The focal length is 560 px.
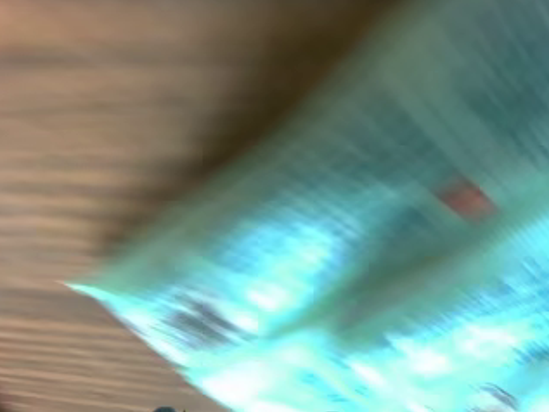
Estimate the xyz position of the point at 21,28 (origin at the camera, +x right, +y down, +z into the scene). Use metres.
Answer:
(-0.048, -0.034, 0.106)

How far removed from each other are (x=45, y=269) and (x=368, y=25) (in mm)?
95

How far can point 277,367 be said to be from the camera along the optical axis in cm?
10.6

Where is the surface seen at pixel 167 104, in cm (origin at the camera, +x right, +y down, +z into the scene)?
(-2.1, -1.9, 10.8)

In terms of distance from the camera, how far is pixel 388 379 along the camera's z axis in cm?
10.0

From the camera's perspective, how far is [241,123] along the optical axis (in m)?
0.106

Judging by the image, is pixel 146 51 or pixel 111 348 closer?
pixel 146 51

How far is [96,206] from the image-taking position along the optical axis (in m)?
0.123

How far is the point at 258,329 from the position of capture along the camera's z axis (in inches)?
4.05

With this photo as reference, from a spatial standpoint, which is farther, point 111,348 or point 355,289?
point 111,348

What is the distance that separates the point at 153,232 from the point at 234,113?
0.115ft

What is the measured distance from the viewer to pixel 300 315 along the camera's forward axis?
99 millimetres

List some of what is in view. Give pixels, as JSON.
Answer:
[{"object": "teal packet", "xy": [501, 218]}]

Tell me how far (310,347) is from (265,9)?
59 millimetres

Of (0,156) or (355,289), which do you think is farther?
(0,156)

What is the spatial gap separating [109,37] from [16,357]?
4.00 inches

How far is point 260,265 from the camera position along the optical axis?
0.097m

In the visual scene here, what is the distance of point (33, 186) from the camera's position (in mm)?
124
